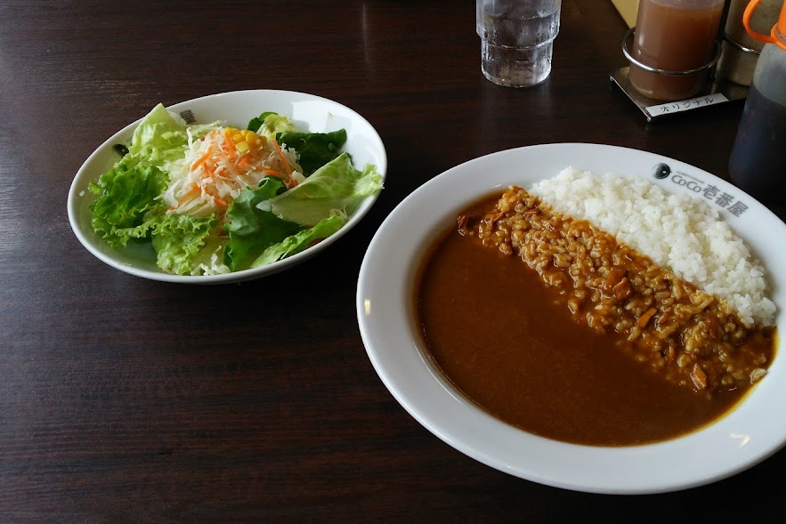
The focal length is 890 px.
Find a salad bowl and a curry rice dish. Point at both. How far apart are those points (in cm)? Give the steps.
Salad bowl: at (231, 116), depth ≈ 65.9 cm
Curry rice dish: at (595, 310), depth ≈ 52.6 cm
Gap across the image ≈ 28.6 cm
Depth gap = 65.9 - 52.6 = 13.3 cm
Straight-line distance = √(gap across the image² + depth gap²) = √(28.6² + 13.3²) = 31.5 cm
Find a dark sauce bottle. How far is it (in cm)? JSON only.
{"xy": [781, 149], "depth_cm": 58.5}
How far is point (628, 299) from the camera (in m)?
0.530
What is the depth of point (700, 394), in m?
0.483
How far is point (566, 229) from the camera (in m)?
0.569
